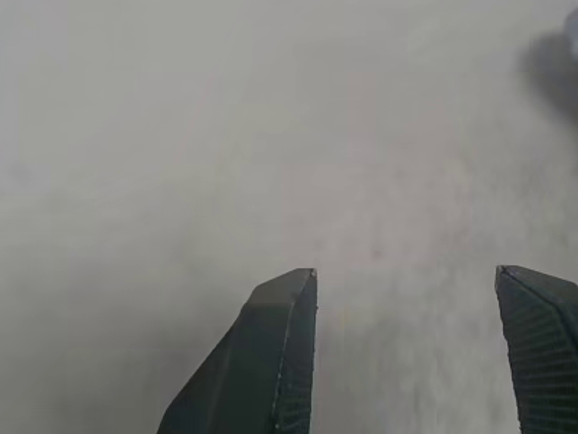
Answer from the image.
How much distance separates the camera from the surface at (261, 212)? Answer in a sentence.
The depth is 7.7 inches.
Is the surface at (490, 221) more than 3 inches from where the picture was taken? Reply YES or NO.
YES.
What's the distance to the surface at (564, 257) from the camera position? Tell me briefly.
Estimated at 7.3 inches.
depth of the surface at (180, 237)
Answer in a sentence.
I'd say 7.4 inches.
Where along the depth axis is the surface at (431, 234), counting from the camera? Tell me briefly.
Somewhere near 7.5 inches.
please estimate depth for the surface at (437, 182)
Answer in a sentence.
It's 8.1 inches away.
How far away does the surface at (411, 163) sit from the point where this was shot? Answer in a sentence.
It's about 8.4 inches away.
